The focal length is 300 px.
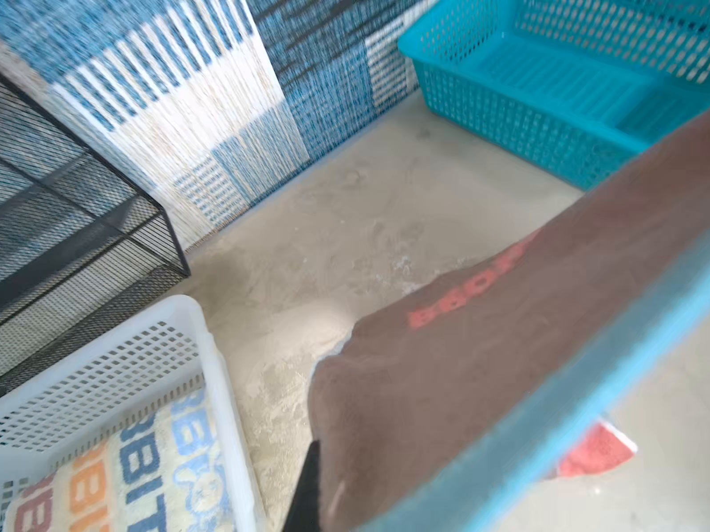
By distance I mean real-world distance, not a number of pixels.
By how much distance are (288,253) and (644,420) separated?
0.407 m

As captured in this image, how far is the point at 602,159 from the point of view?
0.332m

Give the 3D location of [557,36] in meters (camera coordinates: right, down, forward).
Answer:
(0.306, -0.330, 0.478)

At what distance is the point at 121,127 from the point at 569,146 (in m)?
0.509

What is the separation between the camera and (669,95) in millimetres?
419

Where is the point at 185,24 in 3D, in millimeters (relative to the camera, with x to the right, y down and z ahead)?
(-182, -242, 296)

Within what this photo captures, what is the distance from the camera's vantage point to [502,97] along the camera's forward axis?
341mm

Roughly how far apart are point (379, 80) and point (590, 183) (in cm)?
32.8

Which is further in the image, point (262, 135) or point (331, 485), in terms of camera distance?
point (262, 135)

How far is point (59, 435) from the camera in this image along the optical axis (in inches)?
13.81

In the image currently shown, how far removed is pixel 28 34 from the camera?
9.18 inches

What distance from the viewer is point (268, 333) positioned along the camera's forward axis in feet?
1.263

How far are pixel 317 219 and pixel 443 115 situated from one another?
0.250 m

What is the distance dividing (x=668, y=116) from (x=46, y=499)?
831 mm

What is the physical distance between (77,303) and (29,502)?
0.781 feet

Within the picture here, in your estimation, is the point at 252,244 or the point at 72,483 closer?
the point at 72,483

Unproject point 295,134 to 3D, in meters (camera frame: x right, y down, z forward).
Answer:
(-0.098, -0.197, 0.464)

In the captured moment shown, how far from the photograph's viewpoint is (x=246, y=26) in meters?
0.331

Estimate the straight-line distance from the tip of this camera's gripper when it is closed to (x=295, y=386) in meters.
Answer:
0.279

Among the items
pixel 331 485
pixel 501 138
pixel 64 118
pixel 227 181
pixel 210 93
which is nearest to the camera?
pixel 331 485

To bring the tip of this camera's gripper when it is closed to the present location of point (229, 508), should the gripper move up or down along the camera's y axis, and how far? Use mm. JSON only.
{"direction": "down", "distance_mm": 164}

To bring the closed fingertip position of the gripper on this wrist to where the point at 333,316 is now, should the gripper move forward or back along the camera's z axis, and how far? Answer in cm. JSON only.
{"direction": "forward", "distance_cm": 28.4}

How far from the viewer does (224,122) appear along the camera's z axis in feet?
1.271

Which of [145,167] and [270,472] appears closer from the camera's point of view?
[270,472]

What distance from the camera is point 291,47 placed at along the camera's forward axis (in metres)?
0.377

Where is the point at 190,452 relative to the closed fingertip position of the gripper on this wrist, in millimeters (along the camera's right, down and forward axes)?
(-161, 131, 202)

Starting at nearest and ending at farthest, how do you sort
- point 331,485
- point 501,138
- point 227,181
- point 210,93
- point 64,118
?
1. point 331,485
2. point 64,118
3. point 210,93
4. point 501,138
5. point 227,181
